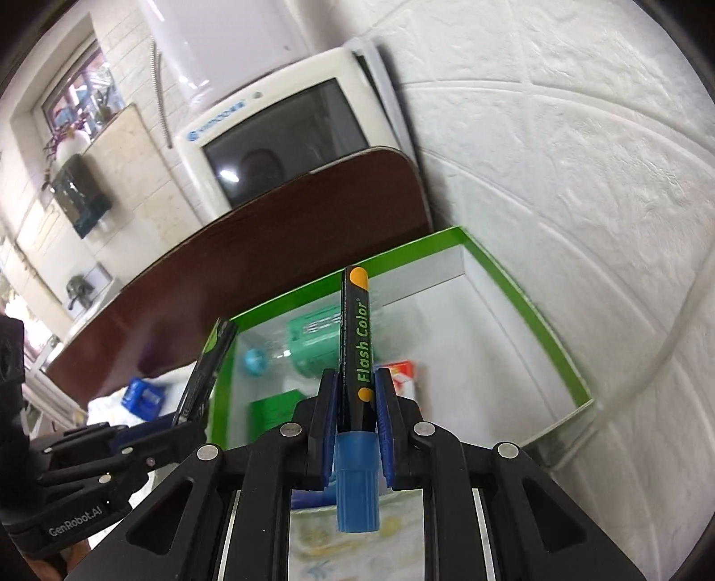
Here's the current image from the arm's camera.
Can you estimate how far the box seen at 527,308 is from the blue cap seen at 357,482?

Approximately 16.4 centimetres.

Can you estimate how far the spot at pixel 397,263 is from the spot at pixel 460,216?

Approximately 7.9 centimetres.

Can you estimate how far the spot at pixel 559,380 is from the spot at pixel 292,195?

Approximately 25.8 centimetres.

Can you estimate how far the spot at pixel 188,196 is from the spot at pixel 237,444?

Approximately 73.3 centimetres.

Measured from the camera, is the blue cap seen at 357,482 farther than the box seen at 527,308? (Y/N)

N

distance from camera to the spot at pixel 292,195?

I'd estimate 22.5 centimetres.

